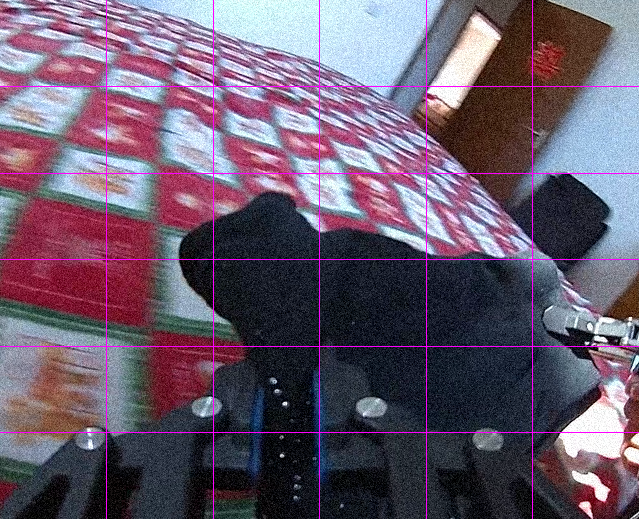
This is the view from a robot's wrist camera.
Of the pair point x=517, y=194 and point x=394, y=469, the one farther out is point x=517, y=194.
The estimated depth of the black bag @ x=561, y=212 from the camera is 2.09 metres.
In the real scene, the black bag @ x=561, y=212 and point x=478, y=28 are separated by 3.21 metres, point to point.
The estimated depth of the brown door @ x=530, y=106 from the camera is 2.35 metres.
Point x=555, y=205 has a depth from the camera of 2.14 metres.
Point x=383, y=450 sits 0.07 metres from the camera.
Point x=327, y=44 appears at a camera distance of 2.19 metres.
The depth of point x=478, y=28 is 3.88 metres.
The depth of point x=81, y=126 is 0.31 metres.
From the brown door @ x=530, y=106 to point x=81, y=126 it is 2.91 metres.
